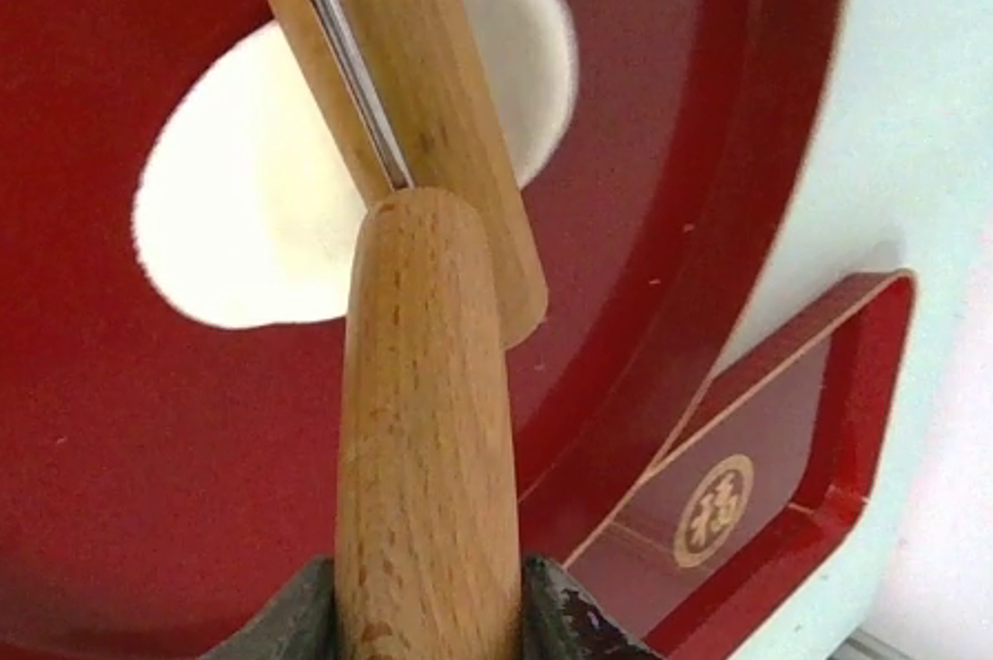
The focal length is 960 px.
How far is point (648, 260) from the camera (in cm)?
30.4
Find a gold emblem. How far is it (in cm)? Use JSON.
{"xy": [719, 503], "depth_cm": 42.1}
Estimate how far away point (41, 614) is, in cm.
20.8
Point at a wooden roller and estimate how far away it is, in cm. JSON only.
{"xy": [424, 461], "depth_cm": 12.8}
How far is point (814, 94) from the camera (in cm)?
27.5
